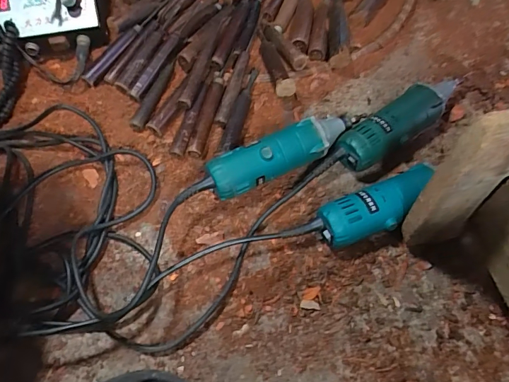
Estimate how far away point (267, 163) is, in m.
0.472
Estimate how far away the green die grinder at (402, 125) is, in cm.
52.4
